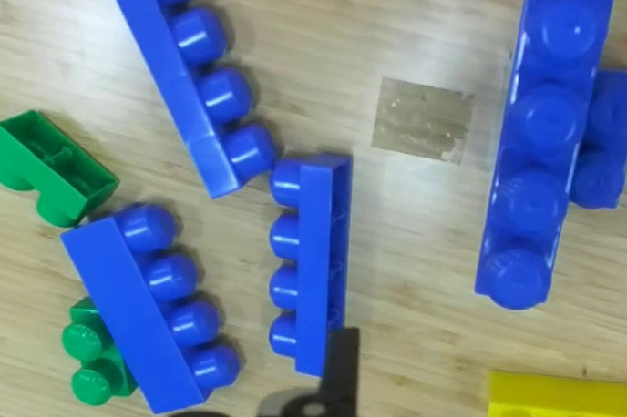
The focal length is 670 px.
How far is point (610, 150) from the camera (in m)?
0.294
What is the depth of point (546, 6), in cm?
23.3
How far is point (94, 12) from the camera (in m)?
0.368
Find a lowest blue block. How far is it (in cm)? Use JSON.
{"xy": [610, 140], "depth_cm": 29.1}
